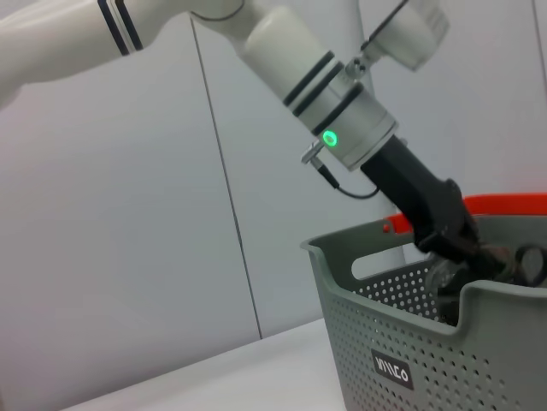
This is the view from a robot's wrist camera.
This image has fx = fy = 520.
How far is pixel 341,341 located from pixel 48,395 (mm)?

524 millimeters

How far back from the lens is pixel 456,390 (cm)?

35 centimeters

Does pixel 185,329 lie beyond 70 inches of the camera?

No

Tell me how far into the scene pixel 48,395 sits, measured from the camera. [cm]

80 centimeters

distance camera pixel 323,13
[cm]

91 centimeters

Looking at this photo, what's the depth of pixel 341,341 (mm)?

517 millimeters

